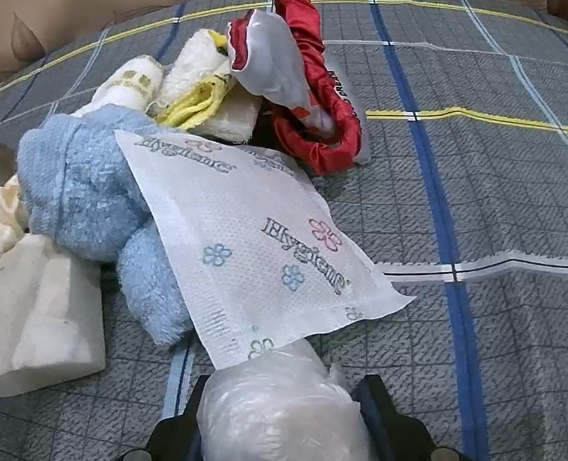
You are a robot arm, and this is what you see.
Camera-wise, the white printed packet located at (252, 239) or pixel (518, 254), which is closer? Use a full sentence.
Comparing the white printed packet located at (252, 239) and pixel (518, 254), the smaller distance from the camera belongs to the white printed packet located at (252, 239).
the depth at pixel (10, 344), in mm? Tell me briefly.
Pixel (10, 344) is at a depth of 118mm.
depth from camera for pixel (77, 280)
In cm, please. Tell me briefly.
Pixel (77, 280) lies at roughly 13.6cm from the camera.
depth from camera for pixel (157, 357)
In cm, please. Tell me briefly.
From the lens, pixel (157, 357) is about 13.6cm away.
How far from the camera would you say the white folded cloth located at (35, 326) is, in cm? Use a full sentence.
Relative to the camera, the white folded cloth located at (35, 326) sits at a depth of 12.1cm.
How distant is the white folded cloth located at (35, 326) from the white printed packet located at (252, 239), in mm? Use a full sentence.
The straight-line distance between the white printed packet located at (252, 239) and the white folded cloth located at (35, 326) is 94mm.
